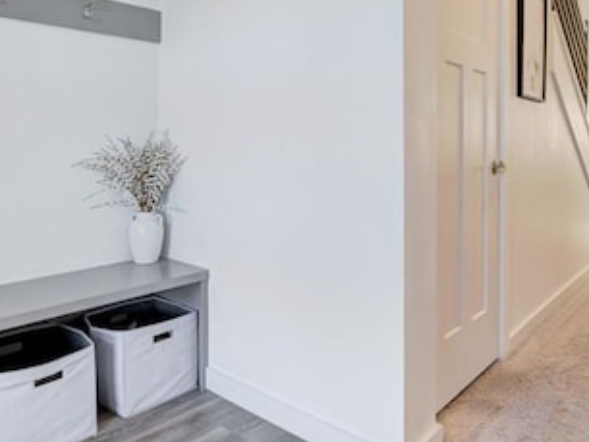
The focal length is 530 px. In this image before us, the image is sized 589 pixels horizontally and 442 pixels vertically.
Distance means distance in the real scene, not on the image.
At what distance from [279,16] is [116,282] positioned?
1.16 meters

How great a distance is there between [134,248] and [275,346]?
2.52ft

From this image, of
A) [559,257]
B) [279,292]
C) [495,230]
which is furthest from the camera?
[559,257]

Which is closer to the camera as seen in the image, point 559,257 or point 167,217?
point 167,217

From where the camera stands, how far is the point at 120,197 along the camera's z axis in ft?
7.75

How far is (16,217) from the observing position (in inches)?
81.9

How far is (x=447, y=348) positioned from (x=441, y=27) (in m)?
1.20

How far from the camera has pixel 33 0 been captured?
2.00 meters

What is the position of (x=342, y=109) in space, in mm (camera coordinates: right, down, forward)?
(158, -362, 1634)

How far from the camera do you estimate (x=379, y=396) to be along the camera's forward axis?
1664 millimetres

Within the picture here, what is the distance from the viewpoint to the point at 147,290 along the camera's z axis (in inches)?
80.8

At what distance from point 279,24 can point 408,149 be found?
2.30 feet

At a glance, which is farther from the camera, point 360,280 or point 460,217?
point 460,217

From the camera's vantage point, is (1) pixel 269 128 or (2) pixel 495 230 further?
(2) pixel 495 230

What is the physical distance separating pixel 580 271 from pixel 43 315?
11.1 feet

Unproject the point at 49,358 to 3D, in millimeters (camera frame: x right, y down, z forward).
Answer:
(-874, 475, 2058)

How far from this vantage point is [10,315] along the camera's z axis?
1.73 m

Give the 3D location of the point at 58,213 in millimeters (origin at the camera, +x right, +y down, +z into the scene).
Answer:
(-933, -47, 2195)

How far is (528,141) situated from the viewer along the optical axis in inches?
103

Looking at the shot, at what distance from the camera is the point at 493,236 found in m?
2.32

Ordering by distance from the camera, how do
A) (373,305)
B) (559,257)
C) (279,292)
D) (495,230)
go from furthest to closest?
(559,257)
(495,230)
(279,292)
(373,305)

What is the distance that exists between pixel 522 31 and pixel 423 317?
159 centimetres

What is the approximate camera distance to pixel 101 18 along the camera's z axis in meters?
2.18
